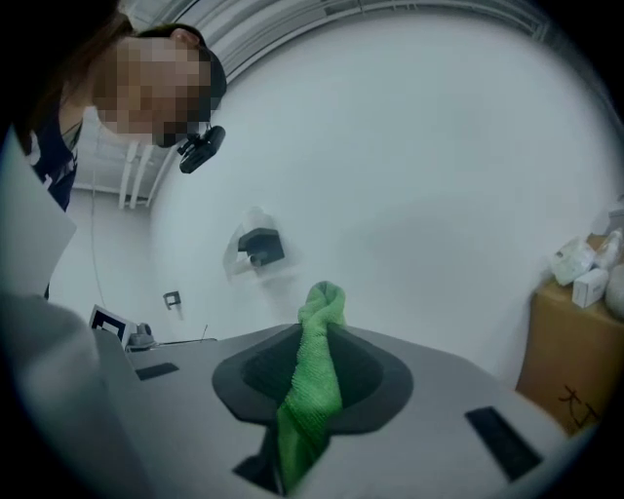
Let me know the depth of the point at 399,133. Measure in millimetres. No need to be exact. roughly 334 millimeters
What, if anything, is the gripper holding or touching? The gripper is holding a green cloth.
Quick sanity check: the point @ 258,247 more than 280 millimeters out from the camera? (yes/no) yes
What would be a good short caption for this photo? A gripper's fisheye view of a green cloth, with a person wearing head-mounted gear at the upper left.
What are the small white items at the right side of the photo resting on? They are resting on a brown cardboard box.
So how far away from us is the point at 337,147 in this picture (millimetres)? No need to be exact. roughly 419 millimeters
